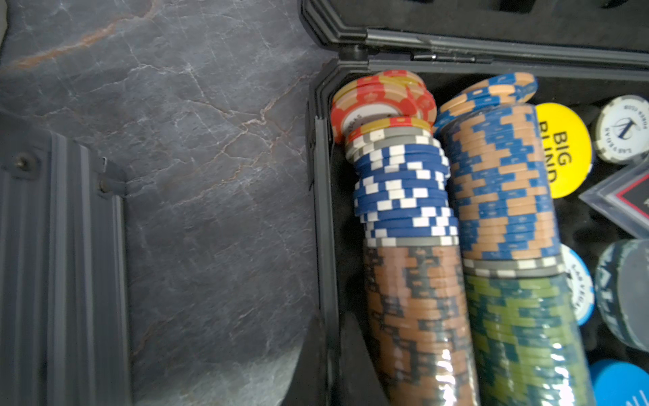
Camera-to-spot at (386, 241) range?
8.6 cm

distance from camera to the spot at (475, 250)?
9.8 cm

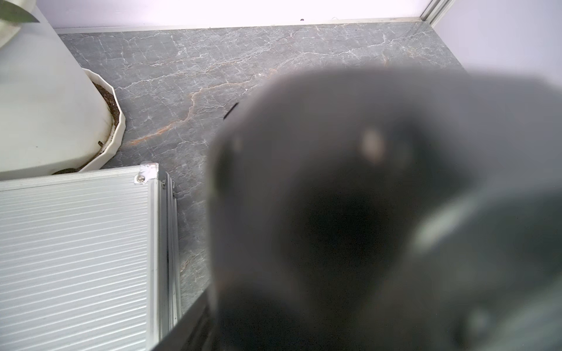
Camera-to-spot at (269, 39) range?
37.6 cm

distance from camera to the spot at (226, 106)?
30.0 cm

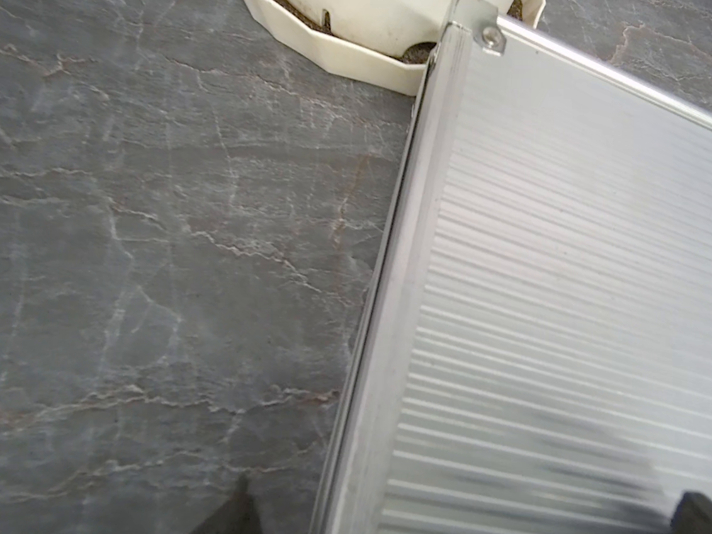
Camera-to-spot at (685, 358) range?
9.6 cm

distance from camera to the spot at (291, 106)?
18.9 cm

